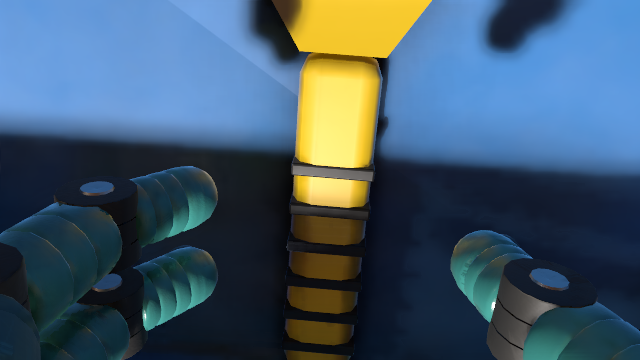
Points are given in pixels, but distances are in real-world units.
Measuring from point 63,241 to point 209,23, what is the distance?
0.125 metres

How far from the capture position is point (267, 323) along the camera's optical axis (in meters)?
0.234

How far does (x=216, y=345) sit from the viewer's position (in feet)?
0.785

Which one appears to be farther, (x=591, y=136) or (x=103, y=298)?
(x=591, y=136)

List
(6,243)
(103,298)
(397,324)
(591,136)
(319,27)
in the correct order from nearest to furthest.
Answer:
(6,243)
(103,298)
(319,27)
(591,136)
(397,324)

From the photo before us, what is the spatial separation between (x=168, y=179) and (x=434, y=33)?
12.0cm

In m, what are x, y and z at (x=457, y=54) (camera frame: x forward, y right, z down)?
(0.186, 0.053, -0.048)

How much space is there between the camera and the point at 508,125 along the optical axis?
7.67 inches

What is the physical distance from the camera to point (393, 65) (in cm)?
18.9

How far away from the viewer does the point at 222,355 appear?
0.238 m

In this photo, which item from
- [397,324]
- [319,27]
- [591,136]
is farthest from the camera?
[397,324]

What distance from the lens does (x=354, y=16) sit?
167 millimetres

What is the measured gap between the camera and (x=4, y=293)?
6.9cm

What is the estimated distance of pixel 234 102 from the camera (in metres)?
0.197

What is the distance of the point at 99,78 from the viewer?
0.197m

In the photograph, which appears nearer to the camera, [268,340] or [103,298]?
[103,298]

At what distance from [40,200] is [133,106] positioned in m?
0.064

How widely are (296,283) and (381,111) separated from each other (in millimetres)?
77

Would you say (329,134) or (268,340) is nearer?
(329,134)

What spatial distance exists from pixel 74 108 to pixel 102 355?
0.447ft

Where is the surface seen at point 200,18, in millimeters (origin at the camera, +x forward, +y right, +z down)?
(187, -46, -62)

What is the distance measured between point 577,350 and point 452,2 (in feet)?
0.442

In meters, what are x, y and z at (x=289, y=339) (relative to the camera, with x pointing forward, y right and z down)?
(0.208, -0.013, 0.068)
